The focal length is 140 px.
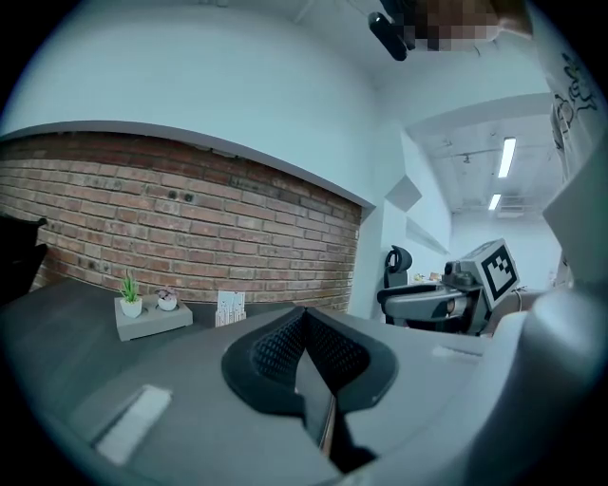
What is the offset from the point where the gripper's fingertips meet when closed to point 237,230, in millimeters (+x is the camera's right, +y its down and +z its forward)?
(-313, -102, 487)

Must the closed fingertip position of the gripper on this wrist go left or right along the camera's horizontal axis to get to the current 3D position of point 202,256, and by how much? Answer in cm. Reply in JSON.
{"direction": "left", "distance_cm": 43.8}

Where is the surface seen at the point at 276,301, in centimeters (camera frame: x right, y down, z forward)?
(-15.3, 31.7, 71.2)

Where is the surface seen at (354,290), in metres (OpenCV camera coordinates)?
(0.358, 0.368, 0.997)

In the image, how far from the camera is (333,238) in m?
0.902

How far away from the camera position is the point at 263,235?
663mm

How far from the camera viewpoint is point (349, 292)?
3.336ft

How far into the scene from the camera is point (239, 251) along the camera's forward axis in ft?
1.992

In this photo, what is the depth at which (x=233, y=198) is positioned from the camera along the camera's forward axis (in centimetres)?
57.9

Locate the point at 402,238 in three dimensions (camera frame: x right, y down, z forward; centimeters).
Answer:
(77.9, -1.9, 103.9)

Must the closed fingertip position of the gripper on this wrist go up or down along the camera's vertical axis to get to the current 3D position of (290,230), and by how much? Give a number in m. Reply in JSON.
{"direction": "up", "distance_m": 0.110}

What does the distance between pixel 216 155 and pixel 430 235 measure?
275.4 cm

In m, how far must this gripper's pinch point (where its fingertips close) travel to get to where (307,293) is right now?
0.747

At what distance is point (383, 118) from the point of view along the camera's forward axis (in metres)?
0.885

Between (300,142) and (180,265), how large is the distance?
0.746 m

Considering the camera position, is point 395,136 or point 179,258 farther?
point 395,136

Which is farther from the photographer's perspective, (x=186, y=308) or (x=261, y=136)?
(x=261, y=136)

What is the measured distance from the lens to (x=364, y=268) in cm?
96.3

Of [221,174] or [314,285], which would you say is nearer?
[221,174]

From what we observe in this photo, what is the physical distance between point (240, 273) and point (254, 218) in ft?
0.853

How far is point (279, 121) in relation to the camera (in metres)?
0.526

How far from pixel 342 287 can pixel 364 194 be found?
64.6cm

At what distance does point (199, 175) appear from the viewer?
490 millimetres

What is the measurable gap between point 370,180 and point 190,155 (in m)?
1.022

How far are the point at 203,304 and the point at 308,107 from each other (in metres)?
1.084

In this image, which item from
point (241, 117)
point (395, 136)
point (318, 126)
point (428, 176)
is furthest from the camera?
point (428, 176)

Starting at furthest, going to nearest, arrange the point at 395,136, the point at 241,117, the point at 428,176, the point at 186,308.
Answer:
the point at 428,176
the point at 395,136
the point at 241,117
the point at 186,308
